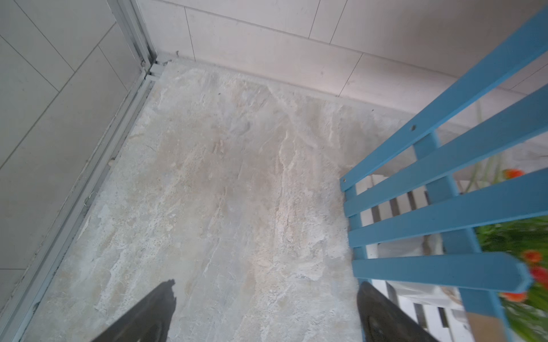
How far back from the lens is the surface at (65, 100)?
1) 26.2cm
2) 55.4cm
1)

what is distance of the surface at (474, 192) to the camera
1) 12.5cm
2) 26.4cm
1)

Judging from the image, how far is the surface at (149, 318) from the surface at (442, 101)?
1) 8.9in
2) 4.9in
1)

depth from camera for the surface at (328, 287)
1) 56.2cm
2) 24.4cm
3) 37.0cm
2)

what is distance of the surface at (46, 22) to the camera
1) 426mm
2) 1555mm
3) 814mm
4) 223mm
4)

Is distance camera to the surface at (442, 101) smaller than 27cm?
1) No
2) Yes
2)

